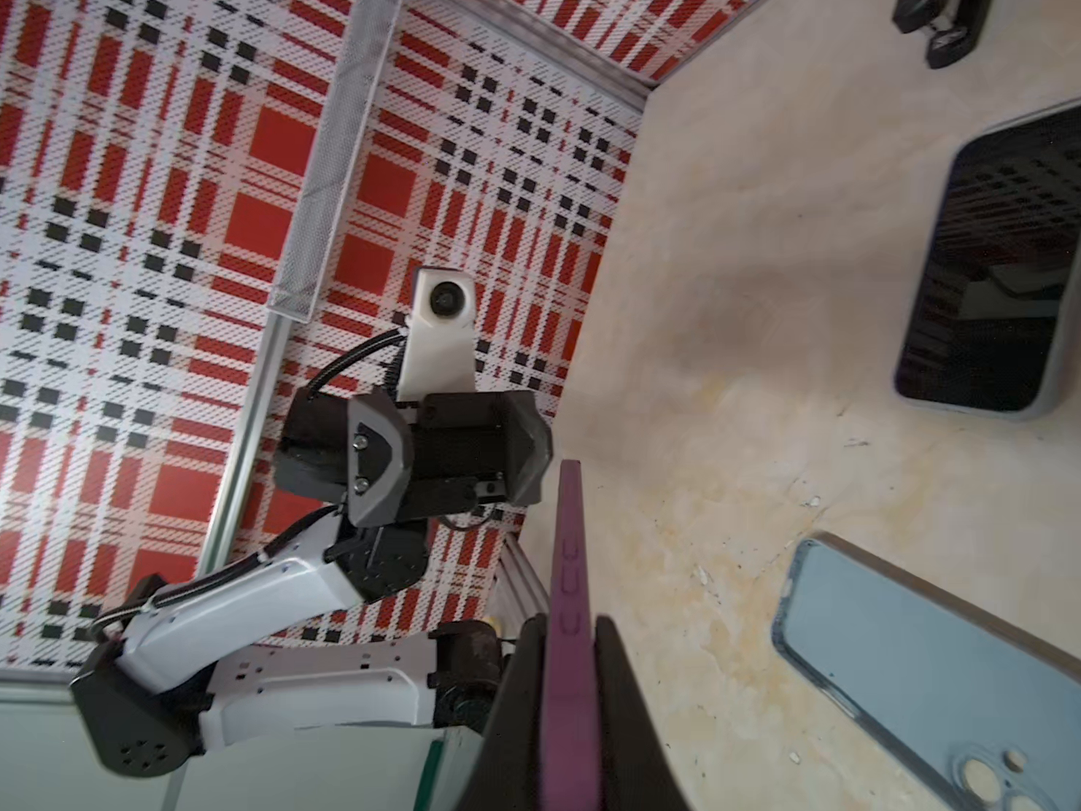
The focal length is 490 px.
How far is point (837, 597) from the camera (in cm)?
29.6
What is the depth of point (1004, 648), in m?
0.220
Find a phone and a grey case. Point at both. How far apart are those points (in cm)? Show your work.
Phone: pixel (1034, 176), depth ≈ 25.0 cm
Grey case: pixel (956, 689), depth ≈ 23.2 cm
Gap in the image plane ≈ 24.1 cm
Depth gap = 25.0 - 23.2 = 1.8 cm
Straight-line distance = √(gap in the image plane² + depth gap²) = √(24.1² + 1.8²) = 24.2 cm
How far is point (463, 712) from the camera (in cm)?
46.3
